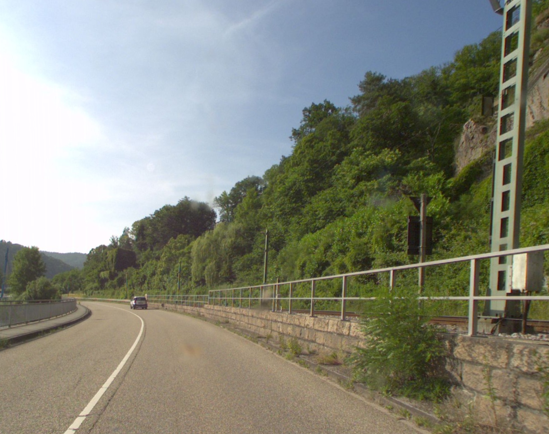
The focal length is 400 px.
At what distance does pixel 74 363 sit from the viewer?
836 centimetres

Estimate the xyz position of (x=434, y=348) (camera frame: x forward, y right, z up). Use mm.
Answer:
(6192, 2235, -1893)

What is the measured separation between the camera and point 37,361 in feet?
27.1

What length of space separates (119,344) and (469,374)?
1014cm

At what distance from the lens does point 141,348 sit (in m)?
11.2

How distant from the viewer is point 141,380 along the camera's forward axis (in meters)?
6.61

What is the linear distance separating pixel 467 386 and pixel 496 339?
69 cm

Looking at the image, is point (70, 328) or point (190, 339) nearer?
point (190, 339)

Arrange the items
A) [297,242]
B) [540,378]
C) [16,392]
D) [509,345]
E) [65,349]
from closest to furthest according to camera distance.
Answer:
[540,378] → [509,345] → [16,392] → [65,349] → [297,242]

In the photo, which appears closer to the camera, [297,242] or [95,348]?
[95,348]

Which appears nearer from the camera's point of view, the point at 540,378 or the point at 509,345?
the point at 540,378

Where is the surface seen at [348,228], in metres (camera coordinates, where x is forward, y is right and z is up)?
(33.78, 5.37, -1.05)

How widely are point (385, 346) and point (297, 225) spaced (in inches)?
1772

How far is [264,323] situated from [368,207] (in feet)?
67.7

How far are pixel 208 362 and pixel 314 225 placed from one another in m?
42.0

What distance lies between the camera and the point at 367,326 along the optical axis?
6781 millimetres

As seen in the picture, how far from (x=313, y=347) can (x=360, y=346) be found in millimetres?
3917

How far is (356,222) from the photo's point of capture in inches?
1305

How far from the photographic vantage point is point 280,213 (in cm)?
5760

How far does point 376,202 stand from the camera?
36.4 metres

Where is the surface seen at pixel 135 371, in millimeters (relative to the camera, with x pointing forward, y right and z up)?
(7416, -2770, -3030)

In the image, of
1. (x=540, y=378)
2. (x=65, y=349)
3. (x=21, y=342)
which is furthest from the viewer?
(x=21, y=342)

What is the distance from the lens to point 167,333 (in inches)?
635
